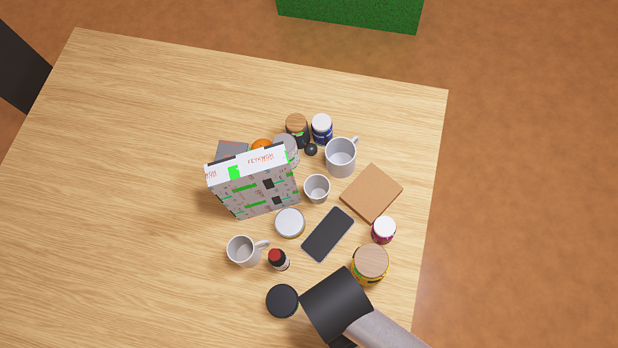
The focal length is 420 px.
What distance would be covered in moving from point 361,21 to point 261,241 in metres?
1.673

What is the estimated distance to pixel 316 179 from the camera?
1151mm

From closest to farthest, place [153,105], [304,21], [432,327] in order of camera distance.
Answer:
[153,105], [432,327], [304,21]

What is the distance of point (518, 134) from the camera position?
81.68 inches

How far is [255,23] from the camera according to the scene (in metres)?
2.452

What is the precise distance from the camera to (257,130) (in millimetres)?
1286

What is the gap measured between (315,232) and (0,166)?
101.7 cm

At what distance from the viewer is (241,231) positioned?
117.4 cm

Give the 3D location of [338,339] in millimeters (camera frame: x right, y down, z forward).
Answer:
(60, 339, 856)

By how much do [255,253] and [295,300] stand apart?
0.511ft

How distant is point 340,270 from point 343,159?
46.6 cm

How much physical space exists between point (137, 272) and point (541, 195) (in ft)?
5.809

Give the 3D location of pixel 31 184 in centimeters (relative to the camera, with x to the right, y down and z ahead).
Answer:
(-85.1, 3.3, 127.8)

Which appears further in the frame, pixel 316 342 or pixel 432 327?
pixel 432 327

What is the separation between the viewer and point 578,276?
181.8 cm

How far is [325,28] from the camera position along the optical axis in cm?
239.9

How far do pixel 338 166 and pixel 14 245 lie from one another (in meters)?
0.968

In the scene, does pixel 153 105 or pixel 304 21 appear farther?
pixel 304 21

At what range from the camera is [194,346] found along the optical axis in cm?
107.5

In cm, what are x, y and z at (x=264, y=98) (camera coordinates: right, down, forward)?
(-14.1, -24.0, 132.4)

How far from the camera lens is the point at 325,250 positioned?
1129mm

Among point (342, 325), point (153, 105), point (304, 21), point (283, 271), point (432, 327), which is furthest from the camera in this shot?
point (304, 21)
